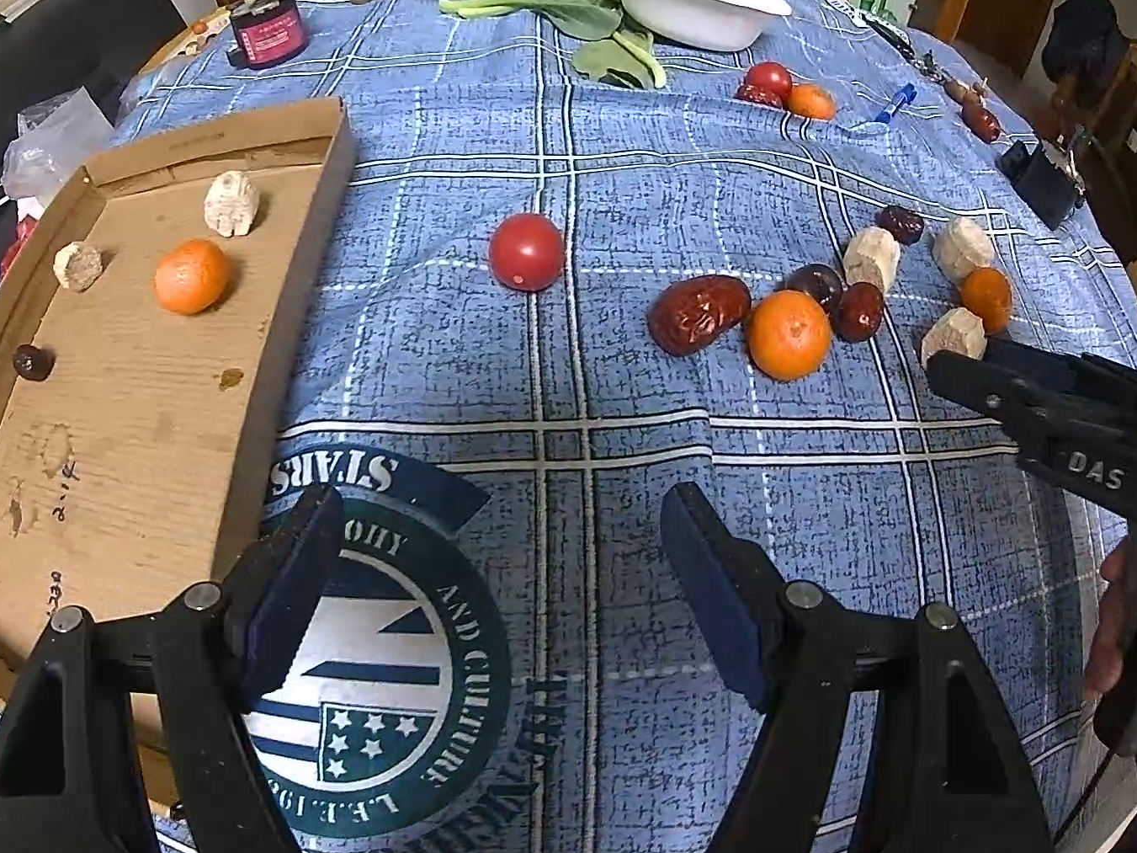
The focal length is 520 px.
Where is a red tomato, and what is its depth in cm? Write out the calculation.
Location: (526, 253)
Edge pixels: (526, 213), (526, 292)
Apparent size = 292 - 213 = 79 px
Real size: about 3.1 cm
Depth = focal length * real size / apparent size = 520 * 3.1 / 79 = 20.4 cm
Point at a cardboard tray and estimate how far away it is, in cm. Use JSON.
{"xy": [305, 256], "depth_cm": 19.2}
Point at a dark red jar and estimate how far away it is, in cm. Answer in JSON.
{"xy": [267, 29], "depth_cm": 32.0}
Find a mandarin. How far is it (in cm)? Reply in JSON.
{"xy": [192, 277], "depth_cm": 18.8}
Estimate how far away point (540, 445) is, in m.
0.174
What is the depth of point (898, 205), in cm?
21.9
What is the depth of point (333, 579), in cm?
15.0
